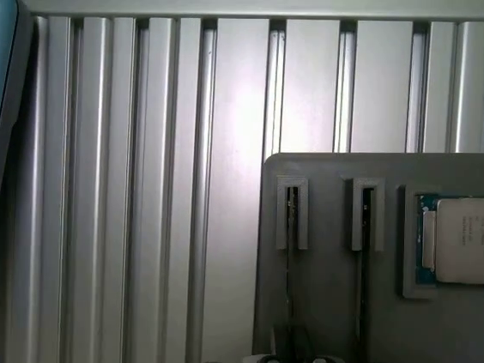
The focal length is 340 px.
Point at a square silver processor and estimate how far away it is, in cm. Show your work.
Pixel: (475, 239)
Edge pixels: (474, 284), (476, 197)
Size in pixels = sqrt((476 - 474)^2 + (284 - 197)^2) = 87 px
Actual size: about 4.4 cm
Depth = focal length * actual size / size in pixels = 340 * 4.4 / 87 = 17.2 cm
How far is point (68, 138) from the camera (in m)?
0.202
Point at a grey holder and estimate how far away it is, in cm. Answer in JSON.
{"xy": [332, 324], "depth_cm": 18.7}
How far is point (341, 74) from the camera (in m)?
0.193
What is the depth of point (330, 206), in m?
0.185
